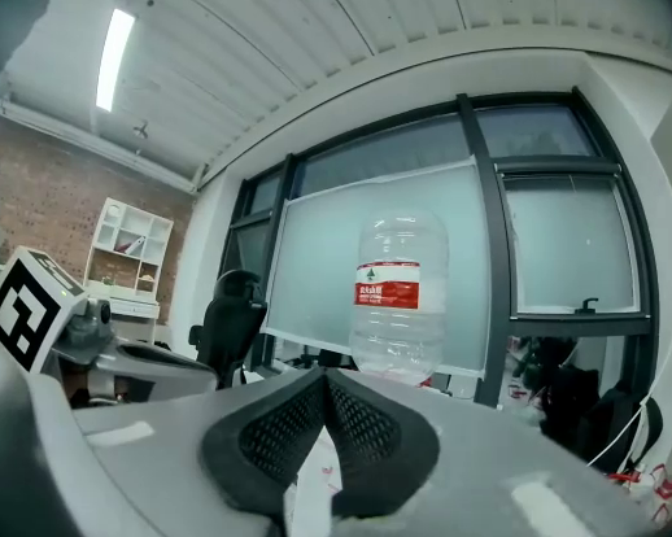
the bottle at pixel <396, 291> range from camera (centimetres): 38.8
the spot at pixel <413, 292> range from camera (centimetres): 38.0
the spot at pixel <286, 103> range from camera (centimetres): 150.6
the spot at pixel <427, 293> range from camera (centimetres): 38.4
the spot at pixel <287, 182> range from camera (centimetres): 177.6
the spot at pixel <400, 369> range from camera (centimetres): 37.7
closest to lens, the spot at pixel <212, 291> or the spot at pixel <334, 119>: spot at pixel <334, 119>
